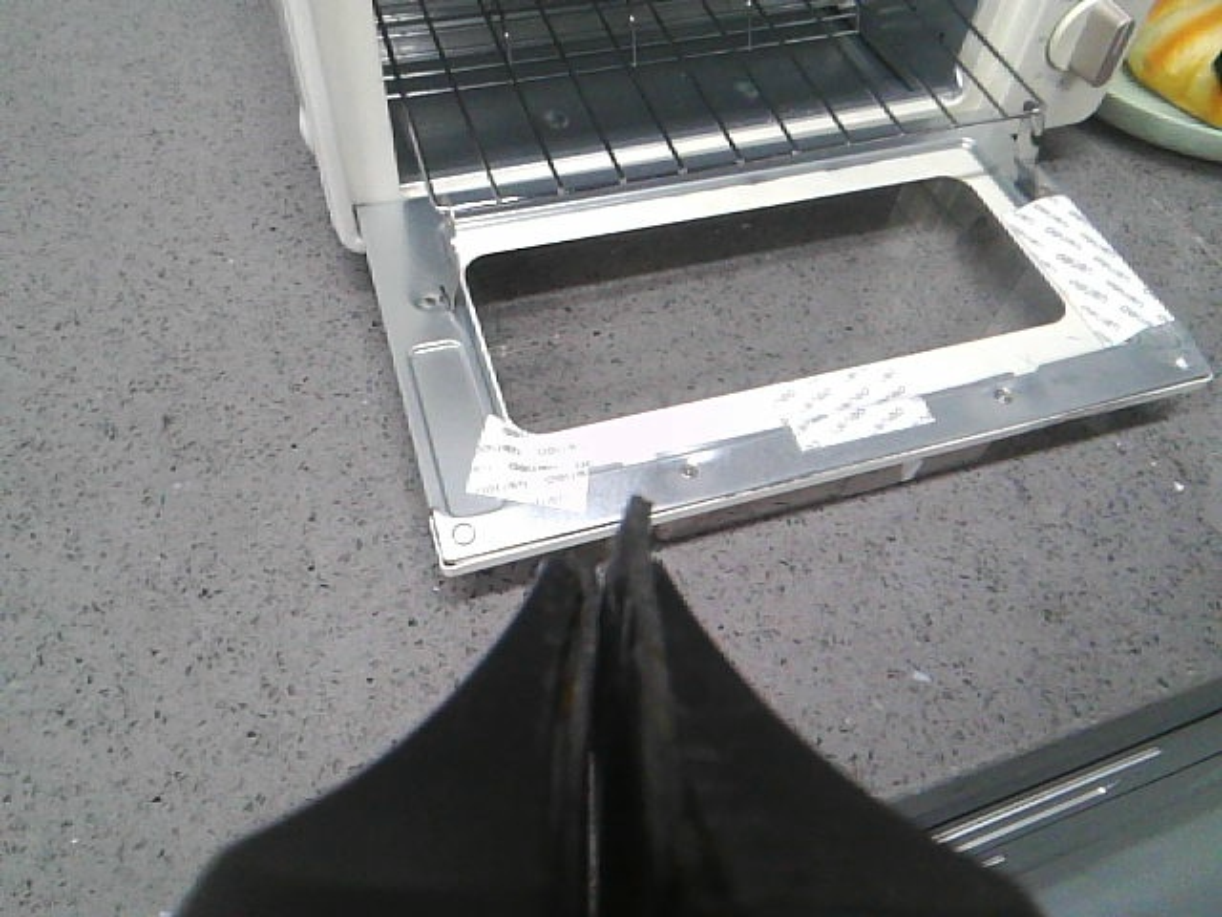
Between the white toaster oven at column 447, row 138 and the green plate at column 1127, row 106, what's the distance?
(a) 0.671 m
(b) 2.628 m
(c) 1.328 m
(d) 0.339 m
(d) 0.339 m
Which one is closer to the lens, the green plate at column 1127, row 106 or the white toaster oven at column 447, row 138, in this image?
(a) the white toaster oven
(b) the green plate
(a) the white toaster oven
